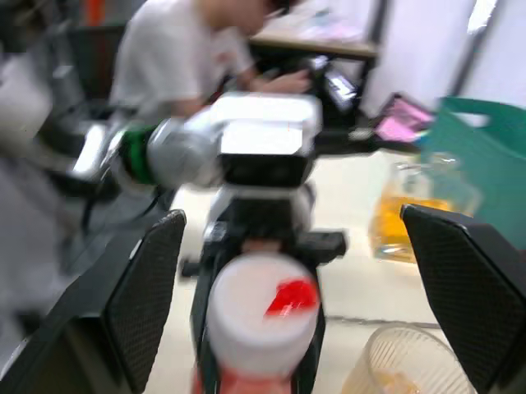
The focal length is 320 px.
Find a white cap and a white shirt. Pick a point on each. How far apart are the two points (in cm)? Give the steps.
White cap: at (258, 345), depth ~ 9.7 cm
White shirt: at (173, 59), depth ~ 86.3 cm
Difference in the image plane ~ 47.2 cm
Depth difference = 86.3 - 9.7 = 76.6 cm
Total distance = sqrt(difference in the image plane**2 + depth difference**2) = sqrt(47.2**2 + 76.6**2) = 90.0 cm
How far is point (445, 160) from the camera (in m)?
0.37
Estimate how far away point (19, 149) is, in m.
0.27
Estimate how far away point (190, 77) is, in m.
0.89
